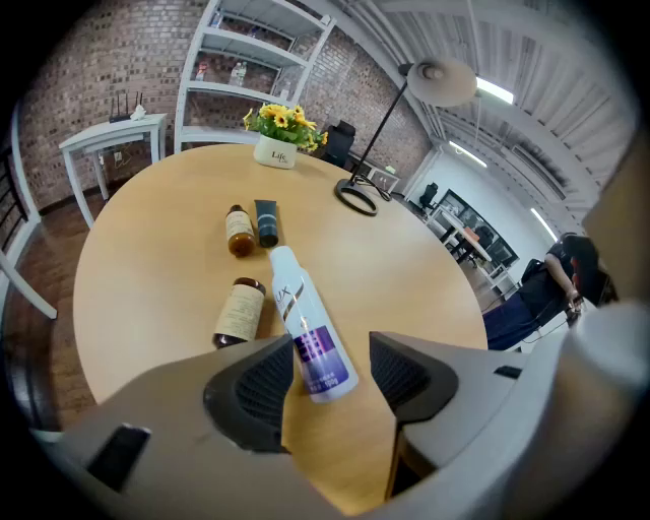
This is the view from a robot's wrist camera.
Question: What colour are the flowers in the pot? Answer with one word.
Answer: Yellow

Question: Which one is deeper in the image, pixel <385, 170> or the purple label seen at <321, 353>?
Answer: pixel <385, 170>

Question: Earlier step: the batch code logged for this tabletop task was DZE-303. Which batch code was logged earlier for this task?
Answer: DZE-303

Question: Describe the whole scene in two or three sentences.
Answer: A round, light wooden table stands in a room with brick walls, and a gripper with dark pads reaches in from the bottom of the view. On the table are toiletry bottles, a small tube, a potted plant and a lamp. Behind it are white shelves, a small side table and, off to the right, a person.

Question: From the viewpoint of this shot, is the dark tube seen at <267, 221> under 40 centimetres away?
Answer: yes

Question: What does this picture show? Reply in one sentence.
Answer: A gripper is held over a round wooden table with several bottles, a tube, a flower pot and a lamp on it.

